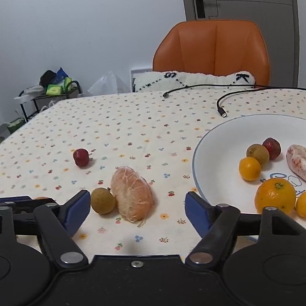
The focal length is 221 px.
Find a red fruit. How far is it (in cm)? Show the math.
Pixel: (81, 157)
Edge pixels: (78, 148), (85, 167)
Apparent span = sqrt((85 - 78)^2 + (167 - 148)^2) = 20 px
Physical span ≈ 2.6 cm
Distance = focal length * physical span / apparent span = 221 * 2.6 / 20 = 28.7 cm
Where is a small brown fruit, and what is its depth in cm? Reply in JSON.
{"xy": [103, 201], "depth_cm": 20.4}
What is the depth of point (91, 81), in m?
1.864
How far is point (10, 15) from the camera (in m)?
1.669
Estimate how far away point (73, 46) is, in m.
1.722
